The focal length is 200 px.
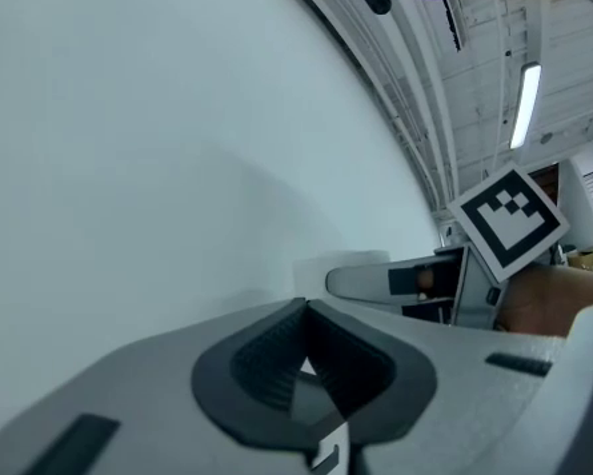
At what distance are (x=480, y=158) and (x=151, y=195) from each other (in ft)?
10.132

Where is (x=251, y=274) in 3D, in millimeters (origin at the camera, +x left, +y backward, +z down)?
(52, -232, 43)

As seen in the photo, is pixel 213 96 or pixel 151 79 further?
pixel 213 96

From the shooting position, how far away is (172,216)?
0.173 metres

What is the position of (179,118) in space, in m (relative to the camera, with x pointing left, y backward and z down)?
(0.131, -0.180, -0.126)

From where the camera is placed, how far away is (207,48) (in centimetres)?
20.5

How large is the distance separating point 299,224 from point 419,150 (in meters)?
2.160

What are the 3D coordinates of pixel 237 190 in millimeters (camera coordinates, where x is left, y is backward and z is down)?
(71, -233, -56)

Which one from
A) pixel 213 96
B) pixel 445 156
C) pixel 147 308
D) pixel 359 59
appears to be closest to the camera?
pixel 147 308

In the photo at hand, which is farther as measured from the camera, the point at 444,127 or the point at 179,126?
the point at 444,127

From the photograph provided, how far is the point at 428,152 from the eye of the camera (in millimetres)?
1829

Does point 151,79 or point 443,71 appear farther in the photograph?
point 443,71

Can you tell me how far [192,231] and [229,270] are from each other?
0.185 ft

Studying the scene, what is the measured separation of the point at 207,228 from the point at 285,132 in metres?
0.218

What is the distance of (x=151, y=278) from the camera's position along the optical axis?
0.153 m

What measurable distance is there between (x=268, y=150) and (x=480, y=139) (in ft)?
8.513

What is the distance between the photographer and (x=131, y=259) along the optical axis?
0.469 feet

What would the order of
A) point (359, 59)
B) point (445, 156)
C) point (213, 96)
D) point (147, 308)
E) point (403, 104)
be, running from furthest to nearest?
1. point (445, 156)
2. point (403, 104)
3. point (359, 59)
4. point (213, 96)
5. point (147, 308)

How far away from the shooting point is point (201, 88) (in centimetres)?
20.1

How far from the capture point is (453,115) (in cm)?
135.8

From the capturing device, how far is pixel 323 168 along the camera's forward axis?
392 millimetres

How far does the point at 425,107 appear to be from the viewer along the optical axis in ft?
4.006

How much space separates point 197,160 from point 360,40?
136.6cm
